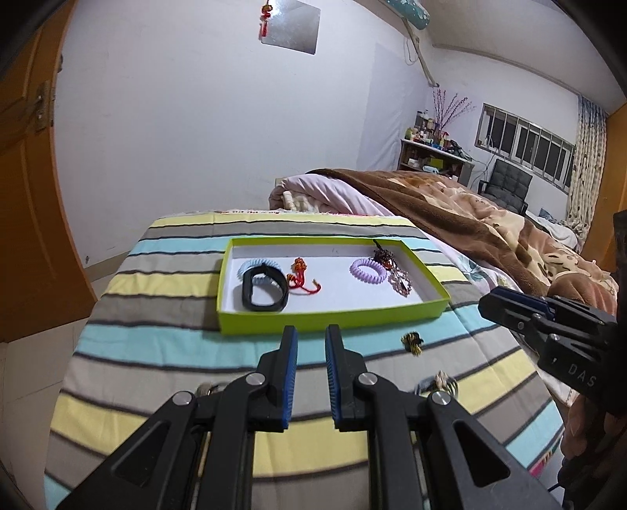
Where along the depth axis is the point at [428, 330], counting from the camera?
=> around 268 mm
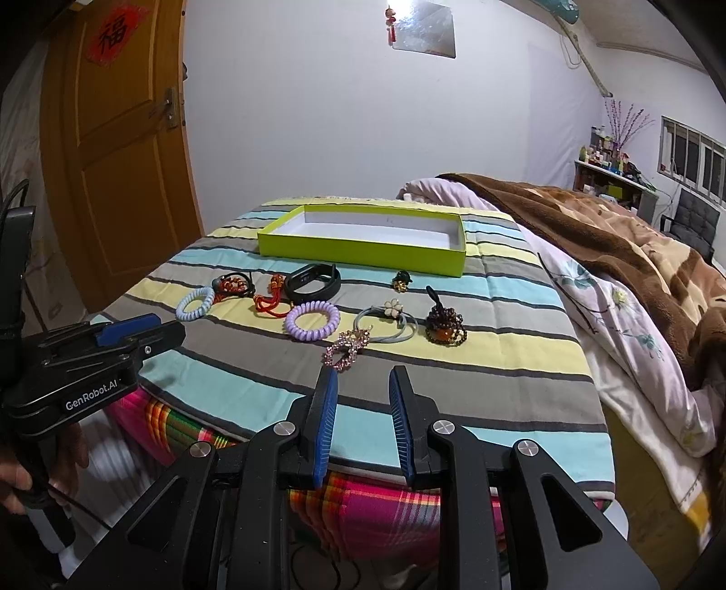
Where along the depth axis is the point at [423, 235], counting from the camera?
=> around 424 mm
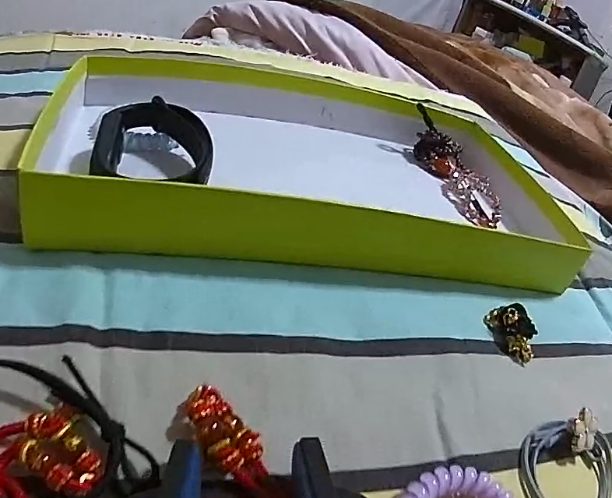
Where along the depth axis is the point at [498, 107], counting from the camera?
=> around 681 mm
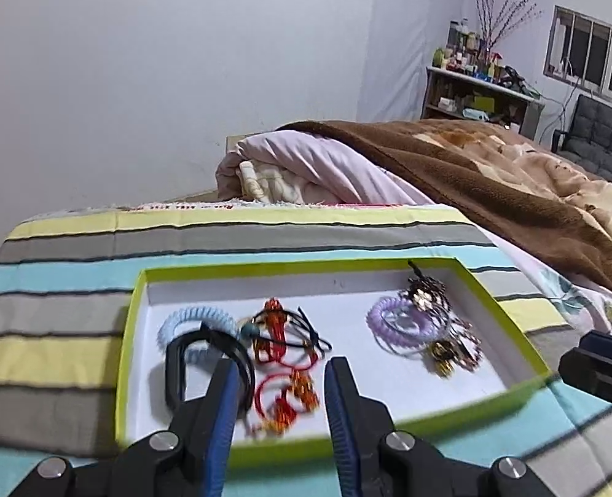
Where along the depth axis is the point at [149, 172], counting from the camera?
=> around 1256 mm
